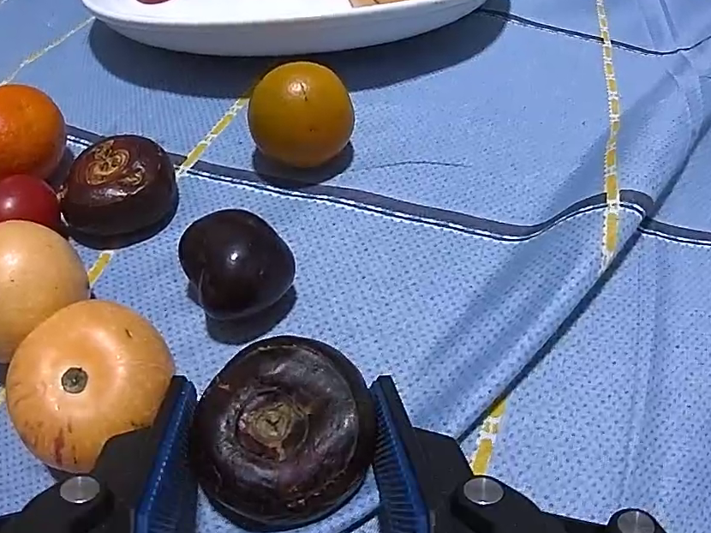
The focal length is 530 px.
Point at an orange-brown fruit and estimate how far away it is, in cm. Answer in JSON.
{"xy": [300, 114], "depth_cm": 16.8}
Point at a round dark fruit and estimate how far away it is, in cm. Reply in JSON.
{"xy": [283, 432], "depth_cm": 10.5}
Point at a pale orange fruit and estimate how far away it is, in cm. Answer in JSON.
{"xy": [87, 380], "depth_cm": 11.1}
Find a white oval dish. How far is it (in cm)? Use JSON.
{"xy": [194, 25], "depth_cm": 20.0}
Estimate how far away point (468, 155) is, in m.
0.185
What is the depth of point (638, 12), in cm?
26.0
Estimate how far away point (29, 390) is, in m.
0.113
